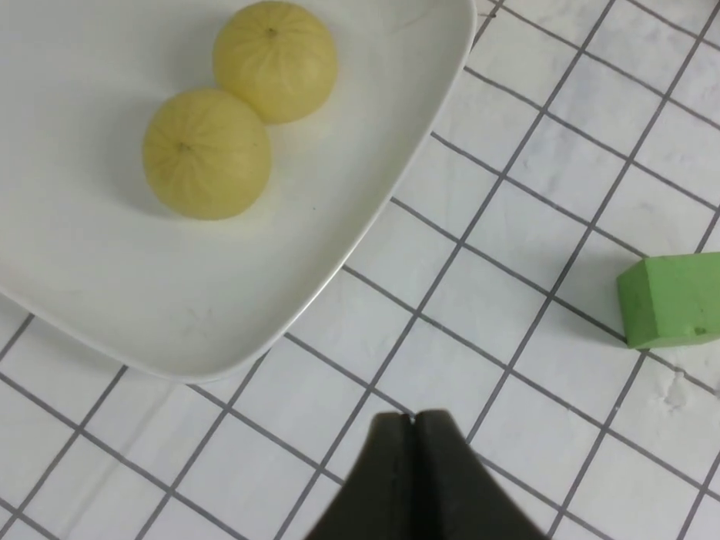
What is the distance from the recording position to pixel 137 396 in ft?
1.012

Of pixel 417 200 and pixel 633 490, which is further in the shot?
pixel 417 200

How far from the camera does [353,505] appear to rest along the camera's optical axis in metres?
0.084

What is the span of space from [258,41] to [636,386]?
0.733 feet

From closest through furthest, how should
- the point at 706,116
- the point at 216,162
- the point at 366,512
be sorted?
the point at 366,512 < the point at 216,162 < the point at 706,116

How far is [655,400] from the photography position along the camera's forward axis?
303mm

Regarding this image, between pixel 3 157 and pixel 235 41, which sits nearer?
pixel 235 41

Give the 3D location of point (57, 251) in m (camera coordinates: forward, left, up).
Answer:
(0.322, 0.137, 0.008)

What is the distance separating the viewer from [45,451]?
0.303 m

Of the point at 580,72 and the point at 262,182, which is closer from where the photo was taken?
the point at 262,182

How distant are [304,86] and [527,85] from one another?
0.374ft

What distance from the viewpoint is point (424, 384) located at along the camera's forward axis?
1.009 feet

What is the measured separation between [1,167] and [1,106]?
31mm

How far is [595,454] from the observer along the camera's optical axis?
0.977 feet

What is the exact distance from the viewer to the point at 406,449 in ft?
0.323

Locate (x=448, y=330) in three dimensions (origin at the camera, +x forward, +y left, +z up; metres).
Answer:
(0.314, -0.040, -0.028)

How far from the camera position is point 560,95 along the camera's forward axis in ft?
1.128

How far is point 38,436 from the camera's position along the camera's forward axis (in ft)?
1.000

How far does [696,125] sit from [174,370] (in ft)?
0.885

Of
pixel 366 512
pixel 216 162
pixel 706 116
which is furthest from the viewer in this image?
pixel 706 116

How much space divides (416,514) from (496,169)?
260 millimetres

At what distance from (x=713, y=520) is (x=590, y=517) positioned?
0.052 metres

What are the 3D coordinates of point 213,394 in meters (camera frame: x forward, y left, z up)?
(0.308, 0.064, -0.055)
